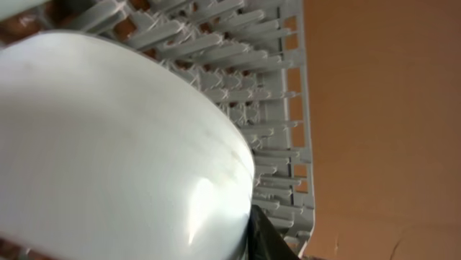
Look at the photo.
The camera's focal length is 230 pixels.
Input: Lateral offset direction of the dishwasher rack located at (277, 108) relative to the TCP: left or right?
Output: Right, no doubt.
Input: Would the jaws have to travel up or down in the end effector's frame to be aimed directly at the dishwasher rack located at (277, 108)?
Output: You'd move down.
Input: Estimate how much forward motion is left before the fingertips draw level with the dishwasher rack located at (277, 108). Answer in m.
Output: The dishwasher rack located at (277, 108): 0.365 m.
